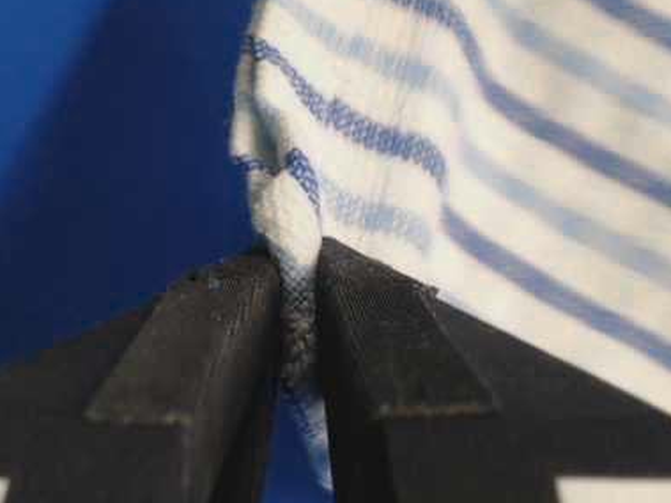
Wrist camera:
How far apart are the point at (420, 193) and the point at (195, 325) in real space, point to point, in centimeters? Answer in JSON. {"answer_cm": 10.1}
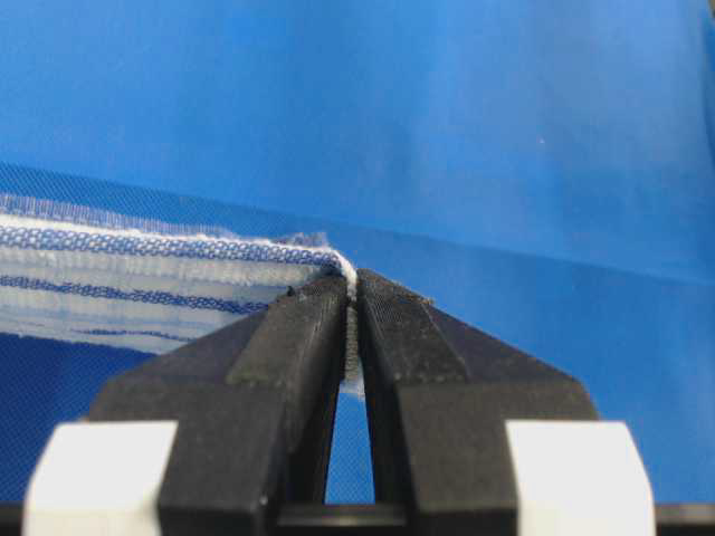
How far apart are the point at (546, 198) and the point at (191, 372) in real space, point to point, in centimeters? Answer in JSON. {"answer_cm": 25.7}
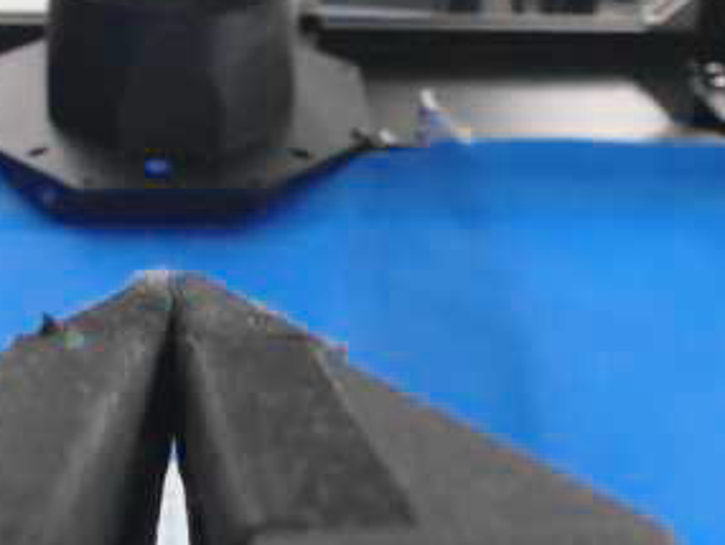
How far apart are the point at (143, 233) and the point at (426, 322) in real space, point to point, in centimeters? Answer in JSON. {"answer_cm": 14.3}
